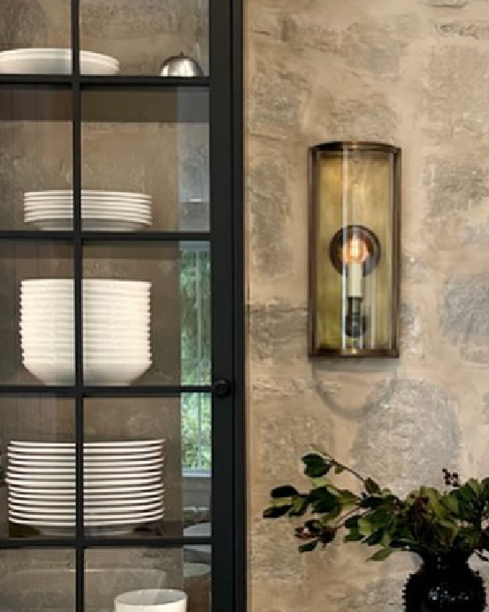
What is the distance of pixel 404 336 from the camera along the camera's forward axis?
272cm

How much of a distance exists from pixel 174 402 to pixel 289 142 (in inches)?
25.5

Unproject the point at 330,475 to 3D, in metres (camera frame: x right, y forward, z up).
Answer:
(0.17, 2.71, -0.34)

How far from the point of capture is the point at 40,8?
2.37 m

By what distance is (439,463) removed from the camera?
107 inches

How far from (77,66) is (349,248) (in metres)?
0.66

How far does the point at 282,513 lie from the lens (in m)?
2.44

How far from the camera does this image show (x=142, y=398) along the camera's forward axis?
2378 millimetres

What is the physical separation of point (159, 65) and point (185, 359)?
1.69ft

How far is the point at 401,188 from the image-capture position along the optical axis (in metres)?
2.73

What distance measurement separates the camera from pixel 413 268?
8.94 feet

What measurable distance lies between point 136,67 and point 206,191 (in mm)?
248

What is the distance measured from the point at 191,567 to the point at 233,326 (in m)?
0.43

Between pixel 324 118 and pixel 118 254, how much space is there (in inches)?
23.5

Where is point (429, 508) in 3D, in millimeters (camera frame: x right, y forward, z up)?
(338, 2463, -369)

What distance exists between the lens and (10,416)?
93.7 inches

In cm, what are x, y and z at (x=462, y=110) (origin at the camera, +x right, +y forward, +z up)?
(44, 272, 40)

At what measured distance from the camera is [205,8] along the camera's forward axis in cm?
236
